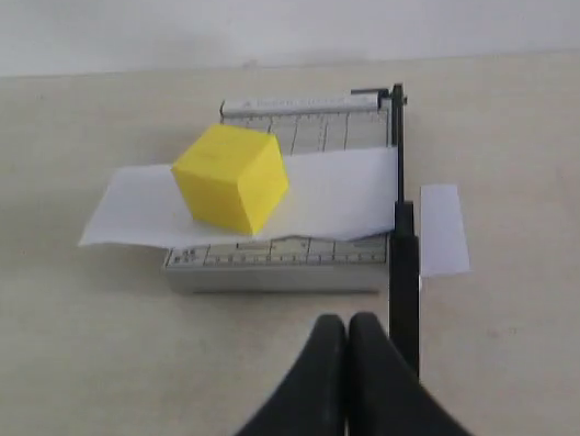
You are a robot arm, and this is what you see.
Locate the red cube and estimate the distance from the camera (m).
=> Not visible.
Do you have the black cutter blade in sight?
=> Yes.
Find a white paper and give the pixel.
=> 334,191
